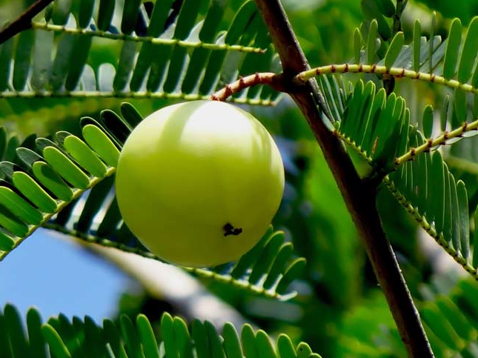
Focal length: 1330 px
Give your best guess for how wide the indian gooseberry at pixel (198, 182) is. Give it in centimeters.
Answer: 2.9 centimeters
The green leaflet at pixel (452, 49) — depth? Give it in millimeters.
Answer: 247 millimeters
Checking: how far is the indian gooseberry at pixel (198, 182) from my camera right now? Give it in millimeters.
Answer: 227 millimeters
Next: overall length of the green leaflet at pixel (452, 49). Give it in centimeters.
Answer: 1.1 centimeters
